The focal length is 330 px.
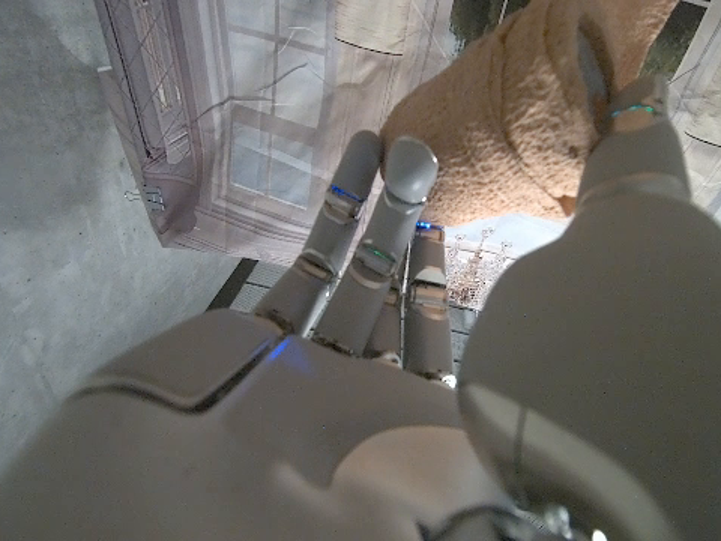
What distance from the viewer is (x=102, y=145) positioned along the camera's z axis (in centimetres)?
83.1

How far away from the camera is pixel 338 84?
591 millimetres

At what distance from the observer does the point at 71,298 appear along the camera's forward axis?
32.99 inches

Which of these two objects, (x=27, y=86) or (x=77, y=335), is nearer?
(x=27, y=86)

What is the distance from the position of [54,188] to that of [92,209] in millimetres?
99

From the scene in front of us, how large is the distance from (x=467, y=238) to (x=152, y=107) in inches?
25.23

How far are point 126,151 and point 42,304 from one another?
339 mm

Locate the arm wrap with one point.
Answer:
(518, 105)

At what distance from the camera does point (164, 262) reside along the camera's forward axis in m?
1.169

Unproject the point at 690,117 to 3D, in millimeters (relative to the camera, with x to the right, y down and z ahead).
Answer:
(511, -219, 460)

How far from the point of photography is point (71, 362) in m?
0.877

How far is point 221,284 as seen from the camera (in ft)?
5.464

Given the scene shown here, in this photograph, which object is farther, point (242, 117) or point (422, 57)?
point (242, 117)

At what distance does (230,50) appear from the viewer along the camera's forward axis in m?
0.625

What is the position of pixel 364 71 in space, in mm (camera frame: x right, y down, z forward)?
(11, -305, 569)

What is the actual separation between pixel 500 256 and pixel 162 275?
1053 millimetres

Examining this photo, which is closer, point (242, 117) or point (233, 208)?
point (242, 117)

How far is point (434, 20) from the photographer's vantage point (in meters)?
0.511
